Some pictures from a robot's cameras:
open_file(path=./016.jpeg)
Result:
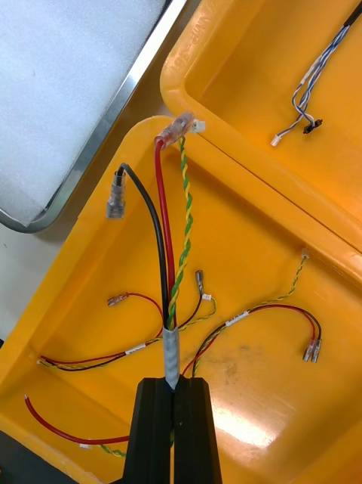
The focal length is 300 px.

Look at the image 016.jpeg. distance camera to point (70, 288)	10.4 in
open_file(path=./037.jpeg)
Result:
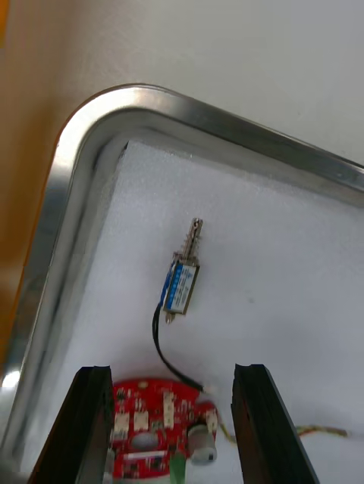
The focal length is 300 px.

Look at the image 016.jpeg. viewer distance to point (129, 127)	10.0 in
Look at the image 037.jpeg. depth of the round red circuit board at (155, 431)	7.2 in
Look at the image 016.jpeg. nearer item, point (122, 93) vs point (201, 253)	Point (122, 93)
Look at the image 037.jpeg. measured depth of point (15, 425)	6.7 in
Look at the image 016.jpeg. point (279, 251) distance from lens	10.3 in
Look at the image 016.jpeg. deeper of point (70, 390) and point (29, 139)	Point (70, 390)
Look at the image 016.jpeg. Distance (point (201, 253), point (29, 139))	7.2 in
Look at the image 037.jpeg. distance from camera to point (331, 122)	6.6 in
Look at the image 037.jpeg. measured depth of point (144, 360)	7.3 in
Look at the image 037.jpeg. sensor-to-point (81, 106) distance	5.0 in
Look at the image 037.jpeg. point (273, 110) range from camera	6.4 in
